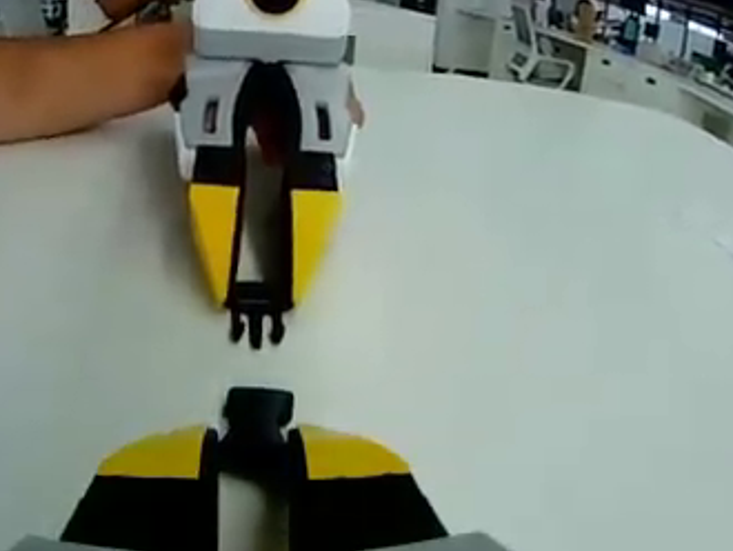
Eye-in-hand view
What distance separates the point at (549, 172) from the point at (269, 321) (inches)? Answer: 11.1 inches
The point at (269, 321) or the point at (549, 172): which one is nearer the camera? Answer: the point at (269, 321)
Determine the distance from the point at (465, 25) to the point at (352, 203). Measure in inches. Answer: 182.3 inches
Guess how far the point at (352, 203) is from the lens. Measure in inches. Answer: 10.5 inches
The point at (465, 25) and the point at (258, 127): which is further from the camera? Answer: the point at (465, 25)
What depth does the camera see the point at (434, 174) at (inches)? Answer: 12.5 inches
